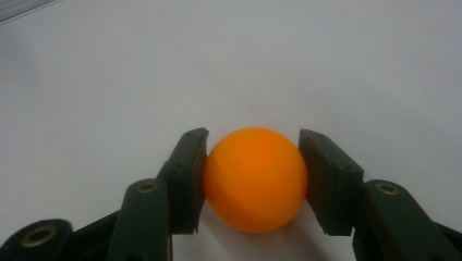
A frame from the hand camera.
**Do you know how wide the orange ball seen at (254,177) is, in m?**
~0.035 m

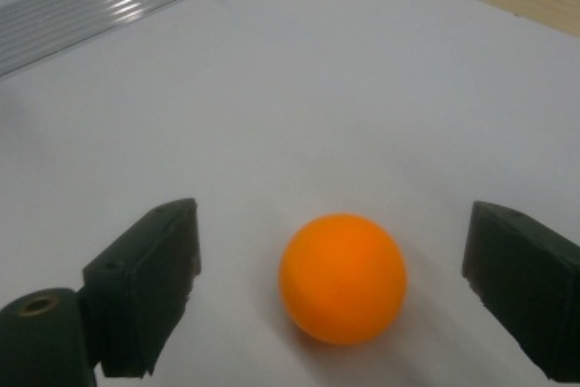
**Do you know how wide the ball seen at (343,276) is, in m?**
~0.038 m

